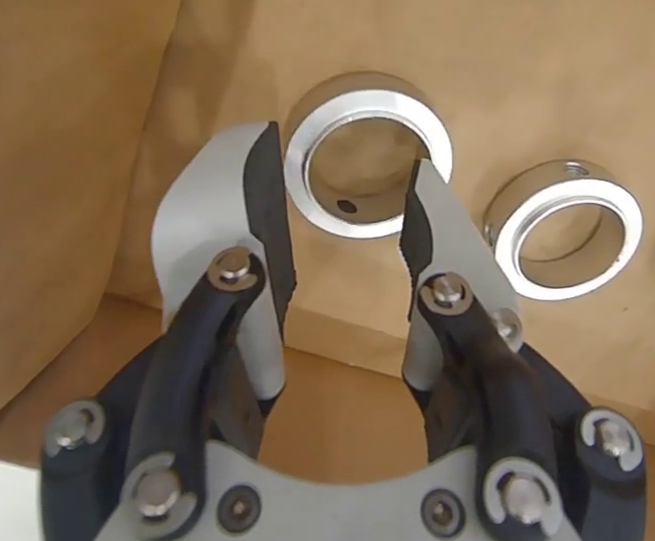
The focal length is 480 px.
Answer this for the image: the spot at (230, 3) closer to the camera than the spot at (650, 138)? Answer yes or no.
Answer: yes
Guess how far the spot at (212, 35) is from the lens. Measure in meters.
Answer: roughly 0.123 m
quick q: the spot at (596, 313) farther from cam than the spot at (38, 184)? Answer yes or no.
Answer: yes
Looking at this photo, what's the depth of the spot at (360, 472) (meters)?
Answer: roughly 0.186 m
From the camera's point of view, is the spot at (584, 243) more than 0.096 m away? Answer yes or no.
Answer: yes
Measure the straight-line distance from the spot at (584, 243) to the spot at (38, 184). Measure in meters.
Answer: roughly 0.172 m
